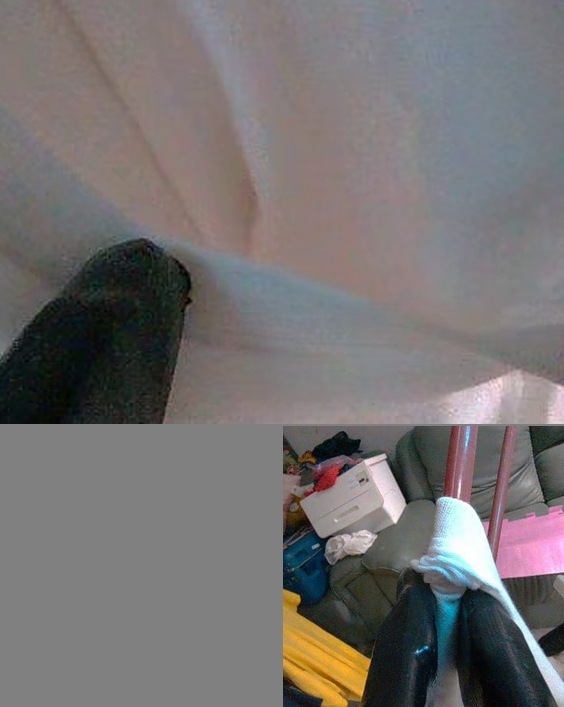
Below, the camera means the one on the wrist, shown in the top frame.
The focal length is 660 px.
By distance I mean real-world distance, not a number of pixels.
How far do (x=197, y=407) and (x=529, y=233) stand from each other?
6.0 cm

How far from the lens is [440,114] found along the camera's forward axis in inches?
4.07

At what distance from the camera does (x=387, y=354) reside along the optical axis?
0.105 metres

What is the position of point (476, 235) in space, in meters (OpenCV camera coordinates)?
(0.033, 0.004, 0.109)

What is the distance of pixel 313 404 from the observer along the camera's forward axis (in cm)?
10.7

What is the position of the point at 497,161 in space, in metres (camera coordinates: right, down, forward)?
(0.034, -0.008, 0.101)

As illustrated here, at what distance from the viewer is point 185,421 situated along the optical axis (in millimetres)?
105

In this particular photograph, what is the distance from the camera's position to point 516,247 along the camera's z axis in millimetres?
104

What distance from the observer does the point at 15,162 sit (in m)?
0.091

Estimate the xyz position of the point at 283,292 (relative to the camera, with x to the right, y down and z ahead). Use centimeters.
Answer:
(0.0, 1.2, 9.9)

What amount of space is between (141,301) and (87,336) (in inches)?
0.46

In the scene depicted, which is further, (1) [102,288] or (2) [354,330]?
(2) [354,330]

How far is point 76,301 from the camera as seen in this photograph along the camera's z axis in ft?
0.256

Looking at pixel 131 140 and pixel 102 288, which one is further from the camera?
pixel 131 140

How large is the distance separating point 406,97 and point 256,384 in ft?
0.171

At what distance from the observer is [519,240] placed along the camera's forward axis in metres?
0.103

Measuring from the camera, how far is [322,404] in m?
0.107

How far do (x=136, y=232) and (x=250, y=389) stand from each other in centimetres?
3.3

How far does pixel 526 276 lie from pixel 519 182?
0.016m
